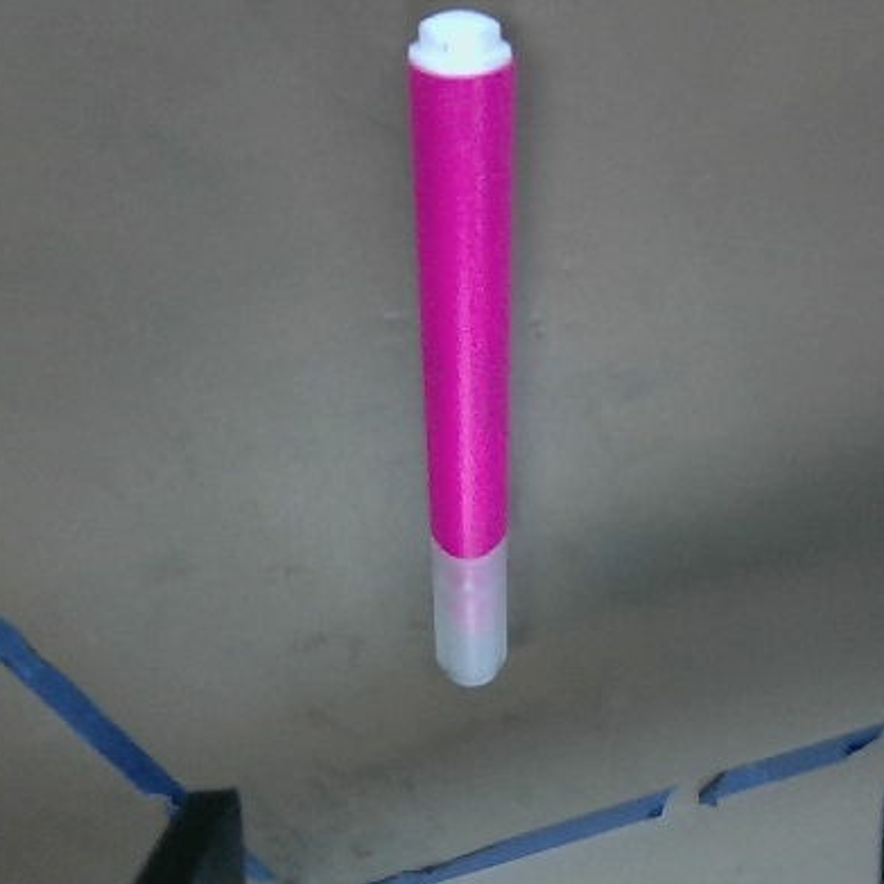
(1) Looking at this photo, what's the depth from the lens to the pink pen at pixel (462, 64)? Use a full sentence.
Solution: The pink pen at pixel (462, 64) appears at a camera distance of 14.9 centimeters.
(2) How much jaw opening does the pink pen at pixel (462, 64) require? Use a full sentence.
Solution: The real-world width of the pink pen at pixel (462, 64) is close to 1.4 centimeters.
